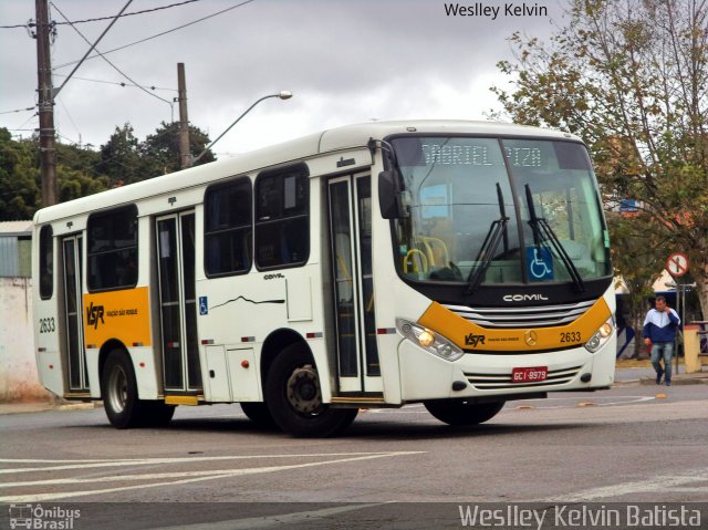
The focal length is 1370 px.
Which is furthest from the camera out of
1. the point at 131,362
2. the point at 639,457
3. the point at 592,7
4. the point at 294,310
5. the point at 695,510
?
the point at 592,7

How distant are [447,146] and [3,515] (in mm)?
6392

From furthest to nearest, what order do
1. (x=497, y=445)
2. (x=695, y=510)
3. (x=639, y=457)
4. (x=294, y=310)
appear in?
(x=294, y=310) → (x=497, y=445) → (x=639, y=457) → (x=695, y=510)

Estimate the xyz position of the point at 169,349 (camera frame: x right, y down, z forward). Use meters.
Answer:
(-2.33, 1.06, 17.36)

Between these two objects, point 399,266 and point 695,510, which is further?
point 399,266

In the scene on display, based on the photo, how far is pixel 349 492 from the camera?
9.12 m

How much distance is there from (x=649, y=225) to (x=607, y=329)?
29.2m

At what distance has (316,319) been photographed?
46.5ft

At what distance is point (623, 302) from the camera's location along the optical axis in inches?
2512

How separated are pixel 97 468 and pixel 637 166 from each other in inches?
1182

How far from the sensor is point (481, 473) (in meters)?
9.88

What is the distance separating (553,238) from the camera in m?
13.9

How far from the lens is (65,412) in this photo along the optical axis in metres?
26.4

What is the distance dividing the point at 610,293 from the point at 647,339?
12.4 m

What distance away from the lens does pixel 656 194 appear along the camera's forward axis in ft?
134

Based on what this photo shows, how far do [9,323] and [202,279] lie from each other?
555 inches

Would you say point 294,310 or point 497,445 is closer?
point 497,445

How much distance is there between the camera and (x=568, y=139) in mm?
14648

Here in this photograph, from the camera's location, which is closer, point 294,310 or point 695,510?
point 695,510

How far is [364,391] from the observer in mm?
13664

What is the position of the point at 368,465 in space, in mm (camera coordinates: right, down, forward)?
(117, 1572, 10789)

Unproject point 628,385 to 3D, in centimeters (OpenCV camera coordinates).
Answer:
(543, 238, 2716)

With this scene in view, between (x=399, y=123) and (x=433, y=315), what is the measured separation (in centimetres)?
203
